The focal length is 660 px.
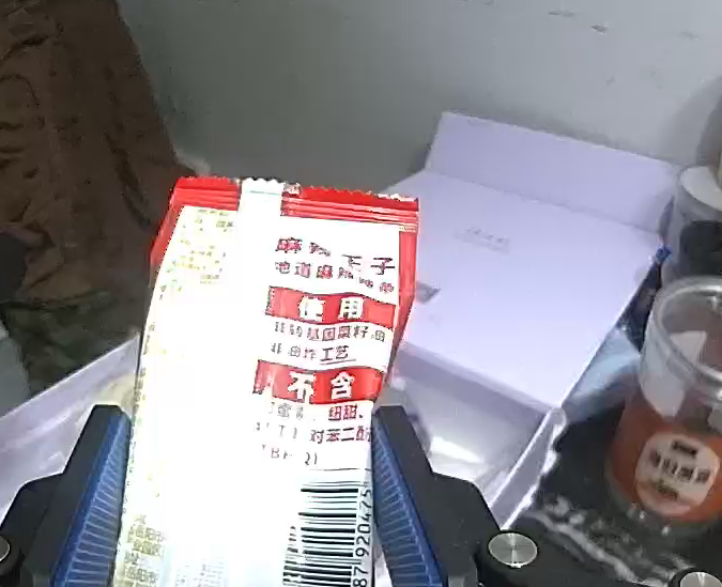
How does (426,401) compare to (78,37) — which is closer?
(426,401)

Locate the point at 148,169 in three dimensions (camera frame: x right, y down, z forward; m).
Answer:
(-0.297, -0.174, 0.879)

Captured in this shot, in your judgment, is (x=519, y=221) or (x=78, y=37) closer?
(x=519, y=221)

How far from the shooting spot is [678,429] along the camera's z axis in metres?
0.281

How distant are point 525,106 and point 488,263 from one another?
0.189 meters

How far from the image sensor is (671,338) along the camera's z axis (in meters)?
0.282

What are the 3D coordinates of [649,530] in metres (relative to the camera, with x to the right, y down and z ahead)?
(0.159, 0.128, 0.316)

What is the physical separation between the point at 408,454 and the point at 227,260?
0.198ft

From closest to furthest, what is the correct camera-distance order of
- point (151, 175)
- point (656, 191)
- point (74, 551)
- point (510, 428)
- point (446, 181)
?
1. point (74, 551)
2. point (510, 428)
3. point (656, 191)
4. point (446, 181)
5. point (151, 175)

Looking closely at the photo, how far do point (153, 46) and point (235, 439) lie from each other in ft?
3.039

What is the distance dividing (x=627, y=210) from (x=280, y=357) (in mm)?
422

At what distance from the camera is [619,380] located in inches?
14.87

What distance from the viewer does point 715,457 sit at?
0.905ft

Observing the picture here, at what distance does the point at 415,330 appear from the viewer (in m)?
0.366

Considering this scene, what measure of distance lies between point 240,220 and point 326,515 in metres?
0.069

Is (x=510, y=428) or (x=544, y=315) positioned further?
(x=544, y=315)

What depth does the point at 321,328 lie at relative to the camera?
134 millimetres

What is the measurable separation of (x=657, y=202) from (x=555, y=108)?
0.119 metres

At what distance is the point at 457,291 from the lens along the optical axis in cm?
40.0

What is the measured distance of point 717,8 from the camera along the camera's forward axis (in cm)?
38.6

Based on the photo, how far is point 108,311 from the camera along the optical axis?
842 millimetres

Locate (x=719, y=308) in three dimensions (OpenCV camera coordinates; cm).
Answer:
(18.6, 1.0, 30.4)

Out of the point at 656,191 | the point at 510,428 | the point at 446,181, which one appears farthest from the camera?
the point at 446,181
